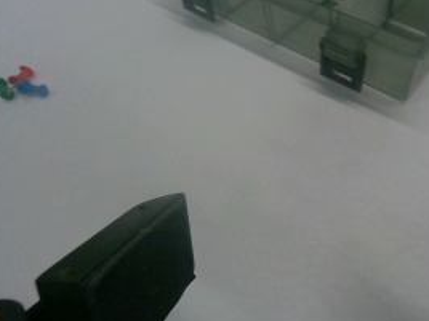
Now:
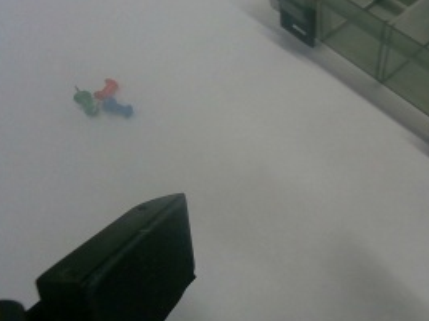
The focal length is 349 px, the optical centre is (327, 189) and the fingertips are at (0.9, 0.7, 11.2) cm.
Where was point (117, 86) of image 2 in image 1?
[32, 72]
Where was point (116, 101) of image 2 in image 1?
[30, 83]
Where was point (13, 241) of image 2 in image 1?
out of view
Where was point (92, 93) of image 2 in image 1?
[6, 79]
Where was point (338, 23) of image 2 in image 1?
[236, 0]
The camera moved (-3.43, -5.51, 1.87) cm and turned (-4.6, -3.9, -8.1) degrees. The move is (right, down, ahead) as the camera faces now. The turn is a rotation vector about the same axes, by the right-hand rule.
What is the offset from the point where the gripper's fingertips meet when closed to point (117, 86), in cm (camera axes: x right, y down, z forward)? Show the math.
Match in image 1: (32, 72)
Lens distortion: small
Without the rotation = (32, 72) rotated by (4.6, 3.9, 8.1) degrees = (82, 8)
Shift in y = 8 - 86 = -78 px
Pixels from centre = 8 - 189 = -181 px
Depth = (focal length × move down - pixels from centre × move ahead) / shift = (349 × (-5.51) - (-181) × 1.87) / (-78) = (-1922.99 - (-338.47)) / (-78) = -1584.52 / (-78) = 20.3 cm
Right of the camera = (x - centre x) × depth / focal length = (117 - 327) × 20.3 / 349 = -12.2 cm
Down from the camera = (y - centre y) × depth / focal length = (86 - 189) × 20.3 / 349 = -6.0 cm
Offset = (right, down, depth) - fingertips = (-12.2, -6.0, 20.3) - (0.9, 0.7, 11.2) = (-13.1, -6.7, 9.1) cm
Between the fingers? no
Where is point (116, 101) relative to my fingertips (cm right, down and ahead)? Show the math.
Match in image 1: (30, 83)
Lens distortion: small
Without the rotation = (30, 83) rotated by (4.6, 3.9, 8.1) degrees = (79, 19)
Shift in y = 19 - 101 = -82 px
Pixels from centre = 19 - 189 = -170 px
Depth = (focal length × move down - pixels from centre × move ahead) / shift = (349 × (-5.51) - (-170) × 1.87) / (-82) = (-1922.99 - (-317.9)) / (-82) = -1605.09 / (-82) = 19.6 cm
Right of the camera = (x - centre x) × depth / focal length = (116 - 327) × 19.6 / 349 = -11.8 cm
Down from the camera = (y - centre y) × depth / focal length = (101 - 189) × 19.6 / 349 = -4.9 cm
Offset = (right, down, depth) - fingertips = (-11.8, -4.9, 19.6) - (0.9, 0.7, 11.2) = (-12.7, -5.6, 8.4) cm
Between the fingers? no
